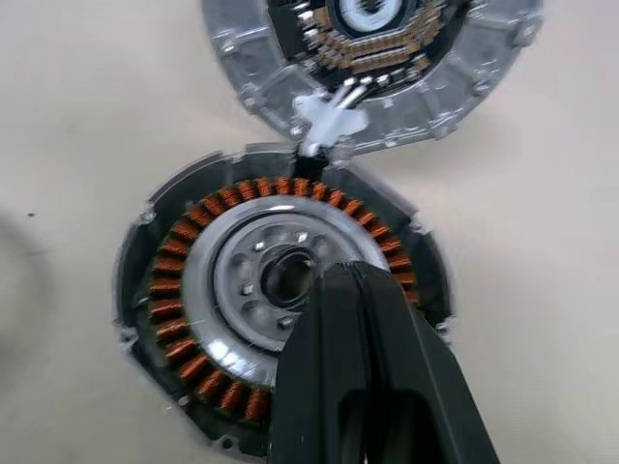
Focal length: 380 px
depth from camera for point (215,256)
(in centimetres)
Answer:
Around 10.8 cm.
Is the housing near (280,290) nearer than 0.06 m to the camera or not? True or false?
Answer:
False
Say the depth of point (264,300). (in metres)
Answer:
Somewhere near 0.104 m.
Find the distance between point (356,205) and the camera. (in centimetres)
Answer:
12.6 cm, roughly.
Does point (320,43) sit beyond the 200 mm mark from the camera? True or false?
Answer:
False
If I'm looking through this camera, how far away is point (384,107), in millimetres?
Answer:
Point (384,107) sits about 122 mm away.
